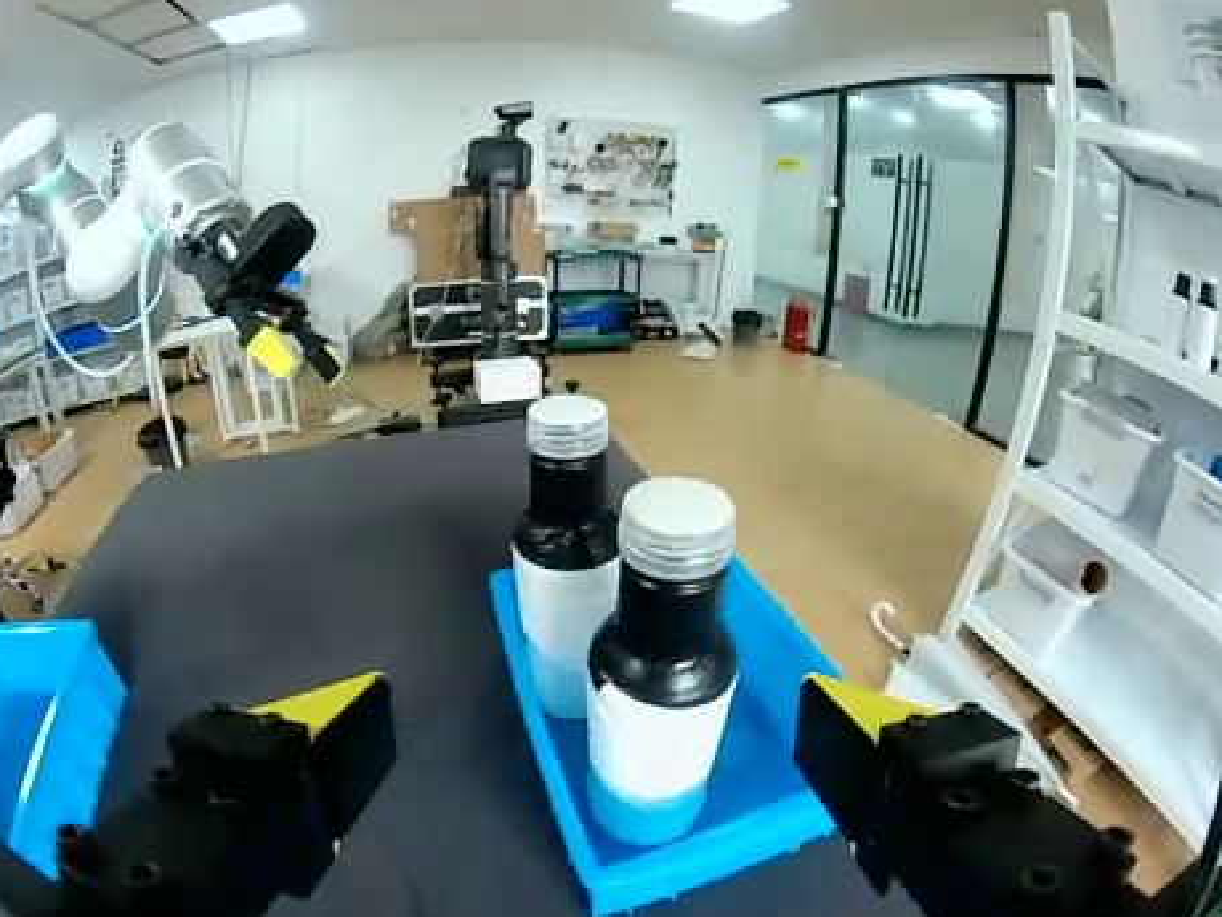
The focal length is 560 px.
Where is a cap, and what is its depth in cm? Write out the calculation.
Position in the image: (678, 519)
Opposite edges: (620, 530), (734, 530)
Apparent span = 734 - 620 = 114 px
Physical span ≈ 3.8 cm
Depth = focal length × physical span / apparent span = 560 × 3.8 / 114 = 18.7 cm
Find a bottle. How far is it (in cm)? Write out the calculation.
Position in the image: (665, 665)
Opposite edges: (588, 661), (734, 661)
Apparent span = 734 - 588 = 146 px
Physical span ≈ 5.8 cm
Depth = focal length × physical span / apparent span = 560 × 5.8 / 146 = 22.2 cm
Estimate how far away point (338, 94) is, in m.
2.986
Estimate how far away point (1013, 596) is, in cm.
118.5
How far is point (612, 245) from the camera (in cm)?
417.9
